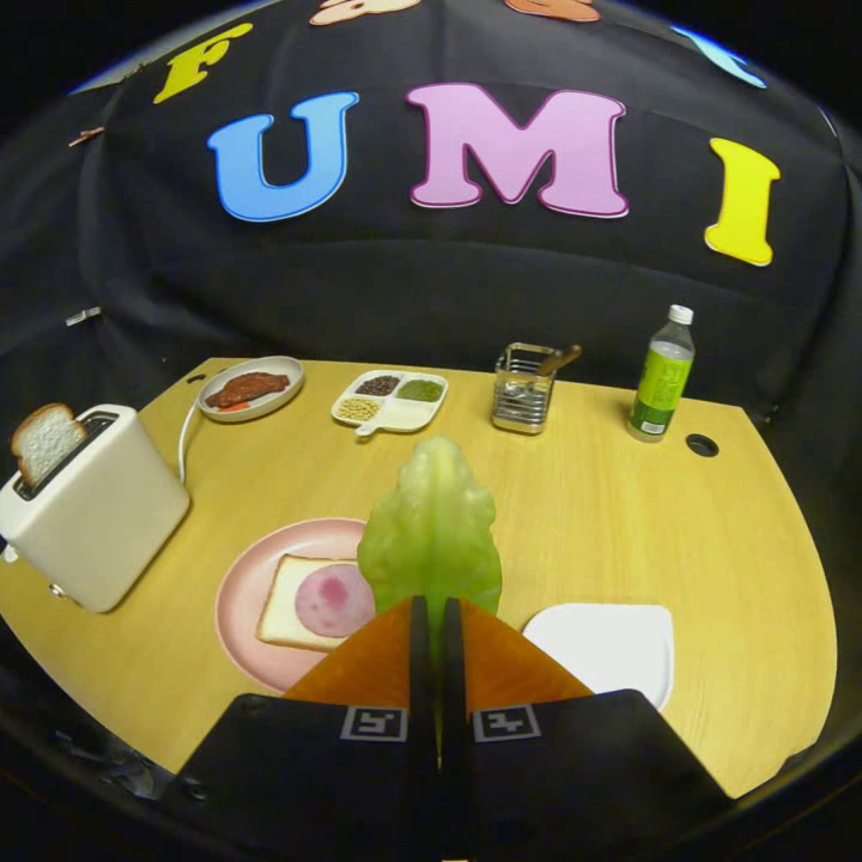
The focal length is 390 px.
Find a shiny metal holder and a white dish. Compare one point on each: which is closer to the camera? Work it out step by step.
Shiny metal holder: pixel (526, 389), depth ≈ 49.7 cm
White dish: pixel (392, 401), depth ≈ 59.4 cm
Depths: 49.7 < 59.4
Closer to the camera: shiny metal holder
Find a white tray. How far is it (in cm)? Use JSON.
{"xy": [611, 647], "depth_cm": 26.9}
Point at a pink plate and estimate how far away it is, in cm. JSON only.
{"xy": [246, 581], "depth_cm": 32.5}
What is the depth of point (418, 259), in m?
0.624
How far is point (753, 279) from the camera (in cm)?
50.8
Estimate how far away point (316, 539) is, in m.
0.376
